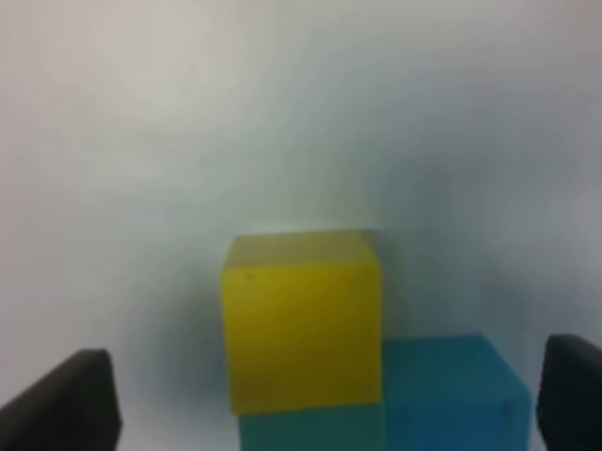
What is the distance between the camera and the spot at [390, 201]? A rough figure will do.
The spot at [390, 201] is at a depth of 0.18 metres.

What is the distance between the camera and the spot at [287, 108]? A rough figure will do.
The spot at [287, 108] is at a depth of 0.17 metres.

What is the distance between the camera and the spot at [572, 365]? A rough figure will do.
The spot at [572, 365] is at a depth of 0.10 metres.

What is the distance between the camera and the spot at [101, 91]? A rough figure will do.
The spot at [101, 91] is at a depth of 0.17 metres.

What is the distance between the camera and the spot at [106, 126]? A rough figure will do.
The spot at [106, 126] is at a depth of 0.17 metres.

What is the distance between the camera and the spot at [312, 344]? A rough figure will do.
The spot at [312, 344] is at a depth of 0.15 metres.

